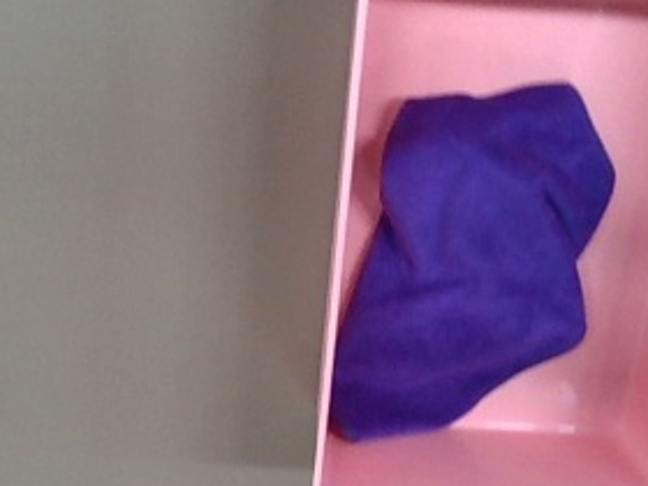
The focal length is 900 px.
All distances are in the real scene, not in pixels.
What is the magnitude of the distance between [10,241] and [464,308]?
12.12 inches

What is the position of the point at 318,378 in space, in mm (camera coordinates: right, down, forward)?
(-5, 97, 638)

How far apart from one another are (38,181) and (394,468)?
0.996 feet

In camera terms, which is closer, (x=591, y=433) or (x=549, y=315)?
(x=549, y=315)

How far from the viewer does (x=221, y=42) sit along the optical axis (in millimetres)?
566

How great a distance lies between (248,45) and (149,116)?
0.078 meters

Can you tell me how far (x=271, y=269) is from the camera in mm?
612

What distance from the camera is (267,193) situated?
597mm

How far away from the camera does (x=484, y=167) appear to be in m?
0.569

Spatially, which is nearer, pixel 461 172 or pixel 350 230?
pixel 461 172

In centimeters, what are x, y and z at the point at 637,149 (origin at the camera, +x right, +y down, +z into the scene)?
(20.2, -6.0, 60.8)

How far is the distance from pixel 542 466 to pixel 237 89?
327 millimetres

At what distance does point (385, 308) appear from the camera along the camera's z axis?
0.616 metres

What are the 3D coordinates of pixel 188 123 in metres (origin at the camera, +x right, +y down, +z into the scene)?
(-0.088, -0.077, 0.578)

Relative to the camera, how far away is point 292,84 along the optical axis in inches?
22.76

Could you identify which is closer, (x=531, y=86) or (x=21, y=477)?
(x=531, y=86)

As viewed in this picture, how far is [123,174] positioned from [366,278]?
6.98 inches

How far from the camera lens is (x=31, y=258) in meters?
0.593

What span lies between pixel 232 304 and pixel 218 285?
17mm

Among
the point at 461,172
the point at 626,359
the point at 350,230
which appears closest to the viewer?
the point at 461,172

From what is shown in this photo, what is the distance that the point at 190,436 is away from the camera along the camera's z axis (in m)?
0.642

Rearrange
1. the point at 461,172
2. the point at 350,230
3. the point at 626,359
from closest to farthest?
the point at 461,172
the point at 350,230
the point at 626,359

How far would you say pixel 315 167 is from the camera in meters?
0.595
